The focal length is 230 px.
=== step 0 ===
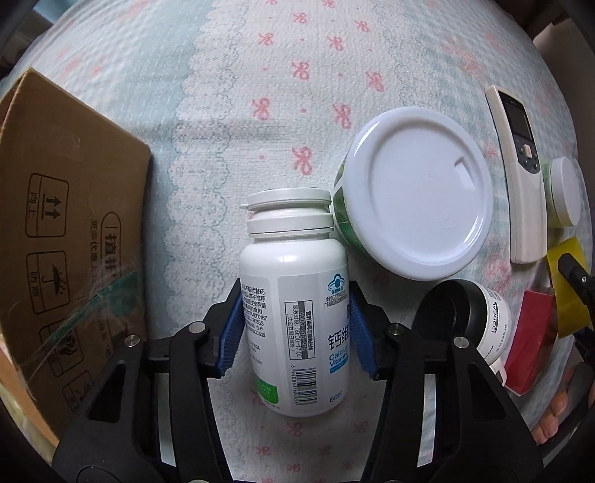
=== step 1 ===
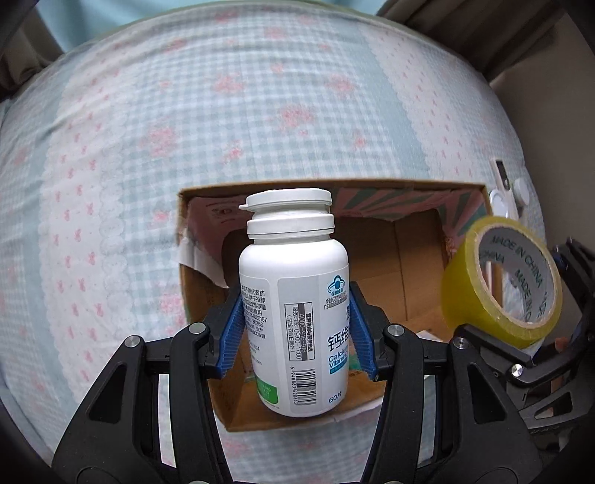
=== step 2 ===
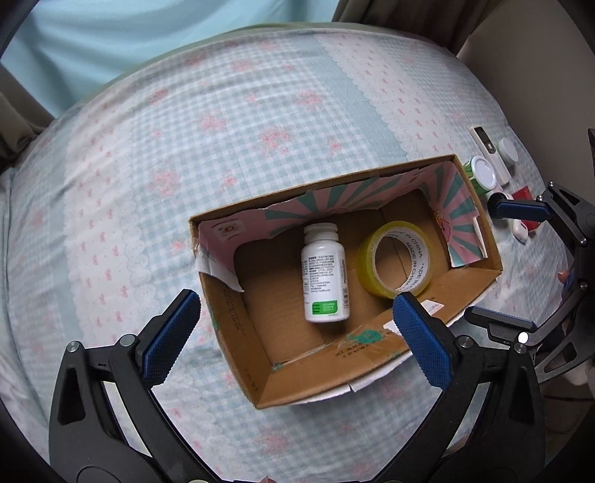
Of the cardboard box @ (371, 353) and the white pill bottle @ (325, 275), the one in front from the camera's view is the cardboard box.
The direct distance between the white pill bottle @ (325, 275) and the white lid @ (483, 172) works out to 34 cm.
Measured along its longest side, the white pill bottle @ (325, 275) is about 11 cm.
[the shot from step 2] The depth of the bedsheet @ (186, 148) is 30 cm.
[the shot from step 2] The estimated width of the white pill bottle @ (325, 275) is 5 cm.
